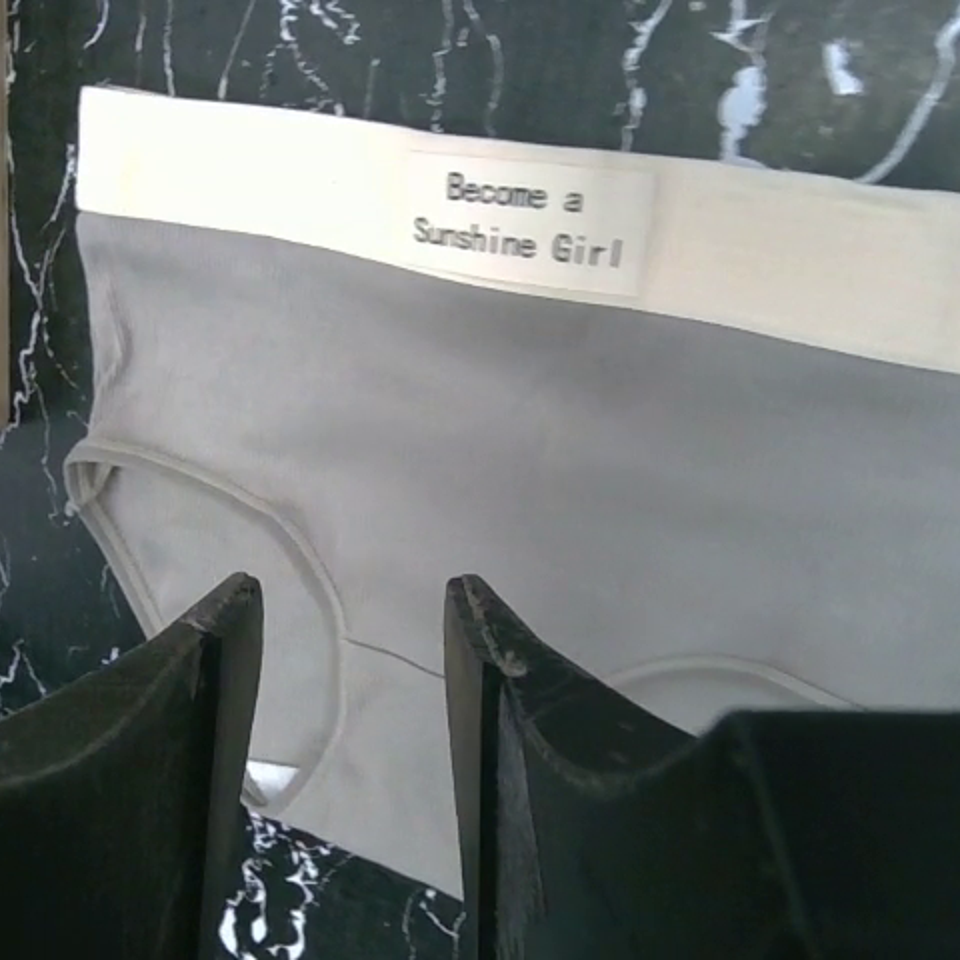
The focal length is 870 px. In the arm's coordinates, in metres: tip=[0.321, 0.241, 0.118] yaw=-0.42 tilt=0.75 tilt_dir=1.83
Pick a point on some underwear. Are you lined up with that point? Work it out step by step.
Underwear: pixel (801, 459)
Spot straight below the gripper: (551, 451)
Offset right in the image ≈ 0.061 m
Offset up in the image ≈ 0.006 m
Image right, in the arm's axes = (cos(yaw), sin(yaw)) = (cos(-0.42), sin(-0.42)) = (0.913, -0.408)
Image up, in the arm's axes = (-sin(yaw), cos(yaw)) = (0.408, 0.913)
Move = offset right × image right + offset up × image up = 0.061 × (0.913, -0.408) + 0.006 × (0.408, 0.913) = (0.058, -0.019) m
Goal = tip + move = (0.321, 0.241) + (0.058, -0.019) = (0.379, 0.222) m
Length of the move = √(0.058² + (-0.019)²) = 0.061 m
Lined up (within 0.02 m)? 0.061 ≥ 0.02, so no
